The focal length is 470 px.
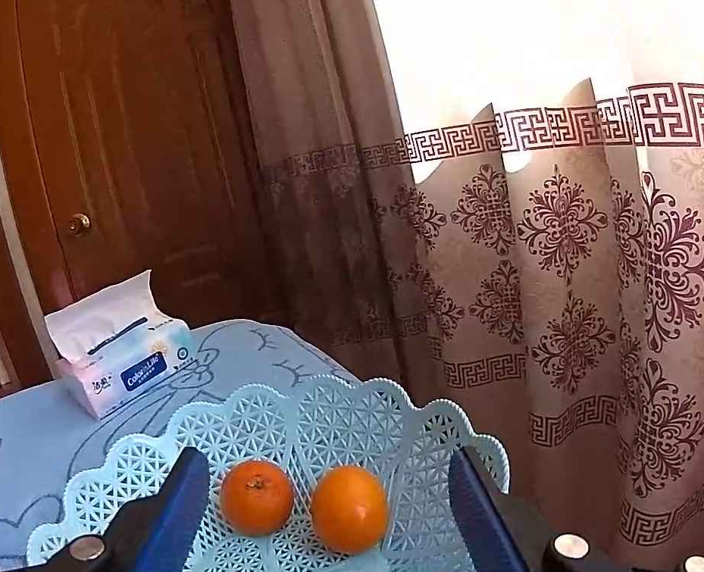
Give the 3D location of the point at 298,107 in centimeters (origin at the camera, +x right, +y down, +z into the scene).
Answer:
(-11.5, -40.3, 98.8)

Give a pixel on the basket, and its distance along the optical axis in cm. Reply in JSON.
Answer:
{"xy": [405, 425], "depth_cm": 22.8}

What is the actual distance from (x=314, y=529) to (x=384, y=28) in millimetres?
737

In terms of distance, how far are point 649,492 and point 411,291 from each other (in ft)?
2.494

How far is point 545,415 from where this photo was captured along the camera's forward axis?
0.583 m

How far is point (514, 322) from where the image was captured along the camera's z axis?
2.512 ft

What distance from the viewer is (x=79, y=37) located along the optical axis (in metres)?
1.115

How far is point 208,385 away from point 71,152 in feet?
3.833

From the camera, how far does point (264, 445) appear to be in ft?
0.838

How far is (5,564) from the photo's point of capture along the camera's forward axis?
19.3 centimetres

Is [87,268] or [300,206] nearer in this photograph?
[300,206]

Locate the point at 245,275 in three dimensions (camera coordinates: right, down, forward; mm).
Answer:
(-328, -36, 1413)

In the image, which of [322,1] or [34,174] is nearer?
[322,1]

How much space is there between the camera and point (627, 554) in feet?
1.261

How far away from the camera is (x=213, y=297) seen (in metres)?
1.392

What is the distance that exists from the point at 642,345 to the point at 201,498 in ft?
1.314

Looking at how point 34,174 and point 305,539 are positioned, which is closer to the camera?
point 305,539

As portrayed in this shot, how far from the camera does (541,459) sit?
0.599 meters
